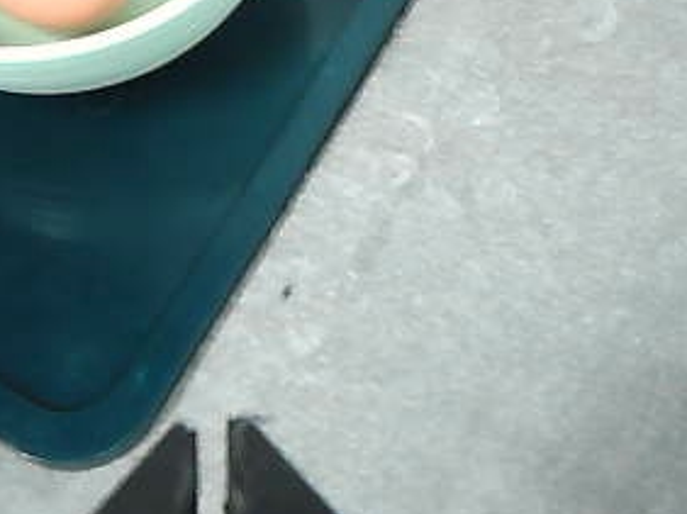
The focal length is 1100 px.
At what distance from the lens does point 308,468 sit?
0.275m

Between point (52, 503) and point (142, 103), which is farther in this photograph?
point (142, 103)

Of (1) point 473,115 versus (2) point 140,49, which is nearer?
(2) point 140,49

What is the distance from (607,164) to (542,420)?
72 mm

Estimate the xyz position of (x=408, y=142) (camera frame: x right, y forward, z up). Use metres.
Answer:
(0.018, 0.305, 0.032)

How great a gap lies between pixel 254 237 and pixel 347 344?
37 millimetres

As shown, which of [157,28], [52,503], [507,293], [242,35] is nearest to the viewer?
[157,28]

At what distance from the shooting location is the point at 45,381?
278mm

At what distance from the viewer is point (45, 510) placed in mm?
270

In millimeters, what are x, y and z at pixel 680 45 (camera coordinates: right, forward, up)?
(92, 316, 59)

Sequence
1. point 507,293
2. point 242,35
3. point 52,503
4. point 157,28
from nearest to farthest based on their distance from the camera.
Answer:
point 157,28 < point 52,503 < point 507,293 < point 242,35

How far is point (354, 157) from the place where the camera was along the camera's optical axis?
304 mm

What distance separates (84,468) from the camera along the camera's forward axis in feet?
0.896

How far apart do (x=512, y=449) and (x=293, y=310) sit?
6.3cm

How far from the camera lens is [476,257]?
0.294 metres

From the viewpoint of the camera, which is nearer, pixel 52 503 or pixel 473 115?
pixel 52 503

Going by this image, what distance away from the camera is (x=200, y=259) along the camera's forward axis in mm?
287

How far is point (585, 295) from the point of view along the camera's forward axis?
291 mm

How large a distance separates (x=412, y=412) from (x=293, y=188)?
6.6 cm

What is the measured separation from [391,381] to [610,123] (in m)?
0.094

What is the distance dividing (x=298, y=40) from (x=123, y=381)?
10.9cm

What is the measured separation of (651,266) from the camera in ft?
0.965

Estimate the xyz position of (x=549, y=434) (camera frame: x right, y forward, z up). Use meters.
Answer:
(0.049, 0.279, -0.043)
